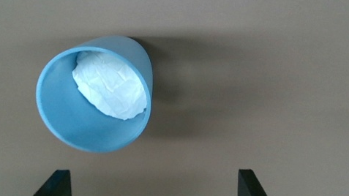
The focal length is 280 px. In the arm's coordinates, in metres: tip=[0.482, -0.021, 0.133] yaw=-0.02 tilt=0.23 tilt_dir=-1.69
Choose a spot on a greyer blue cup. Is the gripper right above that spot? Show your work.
Greyer blue cup: at (72, 116)
Going straight down, the gripper lands at: (165, 86)
Offset right in the image ≈ -0.072 m
Offset up in the image ≈ 0.004 m
Image right, in the arm's axes = (cos(yaw), sin(yaw)) = (cos(-0.02), sin(-0.02)) = (1.000, -0.020)
Image up, in the arm's axes = (-sin(yaw), cos(yaw)) = (0.020, 1.000)
Move = offset right × image right + offset up × image up = -0.072 × (1.000, -0.020) + 0.004 × (0.020, 1.000) = (-0.072, 0.005) m
New position = tip + move = (0.482, -0.021) + (-0.072, 0.005) = (0.410, -0.016) m
Length of the move = √((-0.072)² + 0.005²) = 0.072 m
Lined up (within 0.02 m)? 0.072 ≥ 0.02, so no
